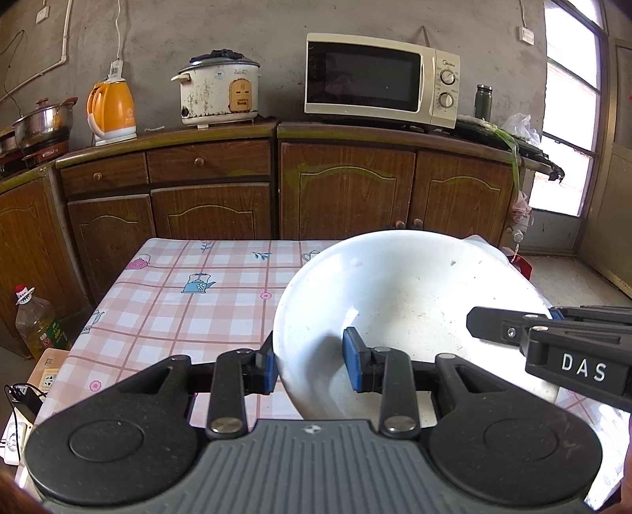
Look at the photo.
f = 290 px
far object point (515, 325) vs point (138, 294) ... point (138, 294)
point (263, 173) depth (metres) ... 0.756
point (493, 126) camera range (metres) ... 0.727
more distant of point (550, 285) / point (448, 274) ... point (550, 285)
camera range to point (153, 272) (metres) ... 0.539
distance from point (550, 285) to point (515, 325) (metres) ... 1.771
